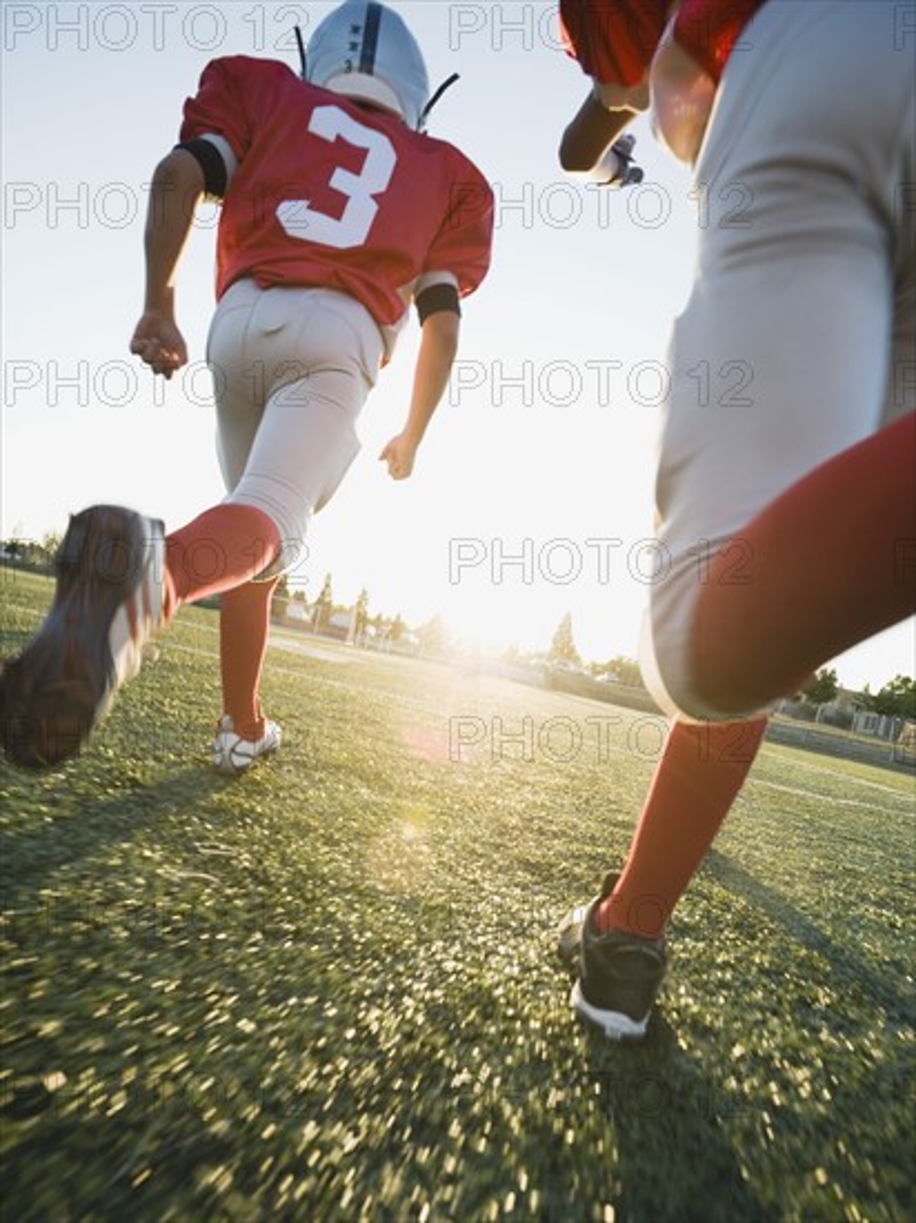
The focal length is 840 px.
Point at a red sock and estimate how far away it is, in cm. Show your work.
Pixel: (679, 821)
Opposite edges: (625, 930), (730, 723)
Size in the image = sqrt((730 - 625)**2 + (930 - 723)**2) = 232 px
True size ~ 24.5 cm
Distance from the camera = focal length * true size / size in the image = 840 * 24.5 / 232 = 88.7 cm
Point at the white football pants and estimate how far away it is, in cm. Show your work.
Pixel: (290, 399)
Opposite edges: (281, 570), (294, 287)
Size in the image = sqrt((294 - 281)**2 + (570 - 287)**2) = 283 px
True size ~ 42.0 cm
Distance from the camera = focal length * true size / size in the image = 840 * 42.0 / 283 = 124.7 cm
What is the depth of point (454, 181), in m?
1.477
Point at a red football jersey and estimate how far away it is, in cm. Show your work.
Pixel: (336, 192)
Opposite edges: (185, 107), (485, 272)
Size in the image = sqrt((485 - 185)**2 + (272 - 107)**2) = 342 px
True size ~ 54.6 cm
Distance from the camera = focal length * true size / size in the image = 840 * 54.6 / 342 = 134.1 cm
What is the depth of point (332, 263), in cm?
128.0
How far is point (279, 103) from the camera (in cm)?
133.3
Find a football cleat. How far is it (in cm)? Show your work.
Pixel: (612, 970)
Opposite edges: (585, 906), (636, 1039)
Size in the image = sqrt((636 - 585)**2 + (1039 - 906)**2) = 142 px
True size ~ 14.2 cm
Distance from the camera = focal length * true size / size in the image = 840 * 14.2 / 142 = 84.0 cm
